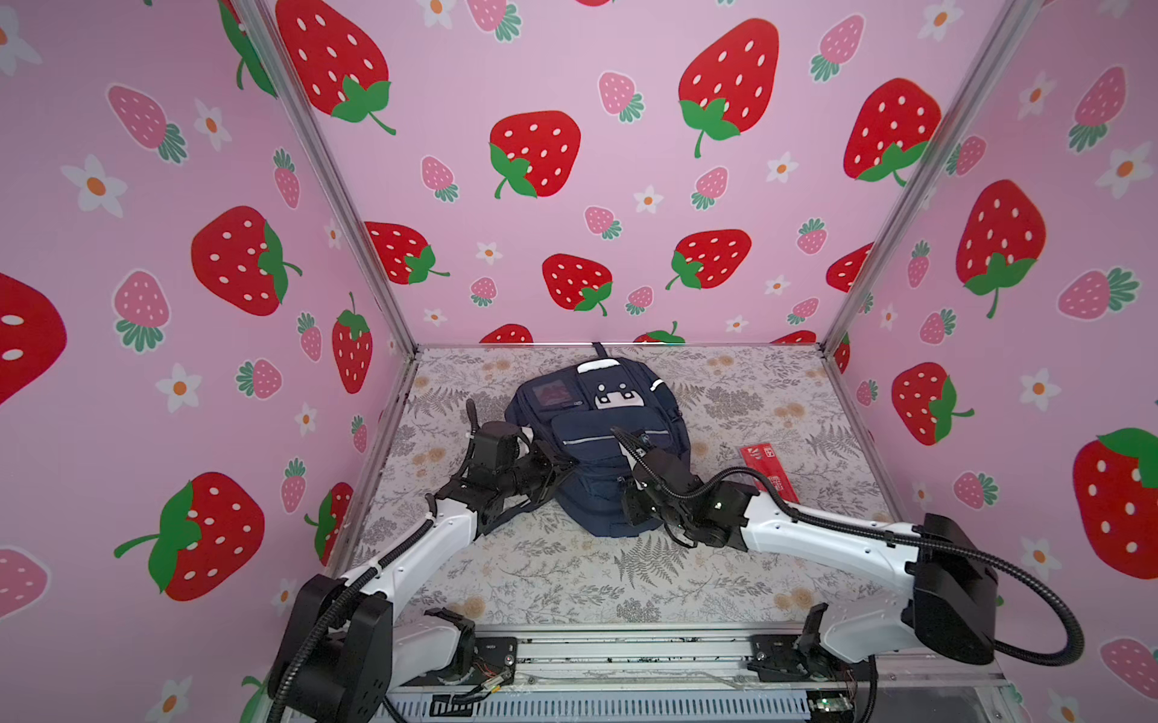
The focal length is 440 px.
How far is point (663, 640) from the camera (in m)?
0.786
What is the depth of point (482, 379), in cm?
117.6
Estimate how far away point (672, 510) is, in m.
0.639
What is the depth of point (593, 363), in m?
1.128
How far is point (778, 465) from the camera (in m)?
1.002
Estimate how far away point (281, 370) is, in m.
0.767
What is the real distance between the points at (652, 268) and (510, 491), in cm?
67.1
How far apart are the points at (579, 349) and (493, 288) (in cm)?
28.3
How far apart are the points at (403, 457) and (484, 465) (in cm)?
45.4
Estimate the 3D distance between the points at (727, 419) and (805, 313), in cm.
39.1
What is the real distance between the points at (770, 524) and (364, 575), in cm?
45.4
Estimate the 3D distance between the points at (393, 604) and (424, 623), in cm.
20.0
